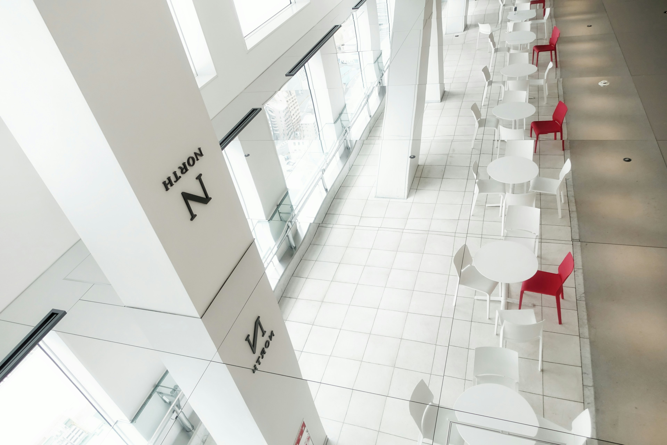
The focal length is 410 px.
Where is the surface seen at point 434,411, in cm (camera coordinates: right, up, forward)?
(73, -136, 295)

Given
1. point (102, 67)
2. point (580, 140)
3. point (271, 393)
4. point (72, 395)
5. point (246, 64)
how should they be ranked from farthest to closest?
1. point (246, 64)
2. point (580, 140)
3. point (271, 393)
4. point (72, 395)
5. point (102, 67)

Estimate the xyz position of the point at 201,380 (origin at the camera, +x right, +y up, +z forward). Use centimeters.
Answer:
(-103, -123, 319)

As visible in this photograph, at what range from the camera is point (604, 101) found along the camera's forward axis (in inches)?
194

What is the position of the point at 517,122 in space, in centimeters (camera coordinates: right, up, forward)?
(241, 130, 537)

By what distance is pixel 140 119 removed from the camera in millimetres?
2271

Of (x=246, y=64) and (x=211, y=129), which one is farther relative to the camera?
(x=246, y=64)

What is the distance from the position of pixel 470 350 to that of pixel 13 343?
316cm

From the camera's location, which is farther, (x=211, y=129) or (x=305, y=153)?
(x=305, y=153)

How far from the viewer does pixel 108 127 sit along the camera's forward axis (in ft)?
6.77

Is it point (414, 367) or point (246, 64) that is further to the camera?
point (246, 64)

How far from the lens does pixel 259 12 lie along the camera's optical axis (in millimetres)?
6918

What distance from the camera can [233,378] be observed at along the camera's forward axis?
3256mm

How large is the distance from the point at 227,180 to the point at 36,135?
1226 millimetres

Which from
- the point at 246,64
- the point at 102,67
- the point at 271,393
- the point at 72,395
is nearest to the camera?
the point at 102,67

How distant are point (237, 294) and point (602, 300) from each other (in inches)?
130

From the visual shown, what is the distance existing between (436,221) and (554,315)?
345cm

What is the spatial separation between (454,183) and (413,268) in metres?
2.10

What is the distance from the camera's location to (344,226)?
762 cm

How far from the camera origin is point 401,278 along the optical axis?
696 centimetres

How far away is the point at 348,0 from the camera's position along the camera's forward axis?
9070mm

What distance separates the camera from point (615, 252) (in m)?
3.69

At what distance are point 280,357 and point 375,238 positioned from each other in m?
4.14
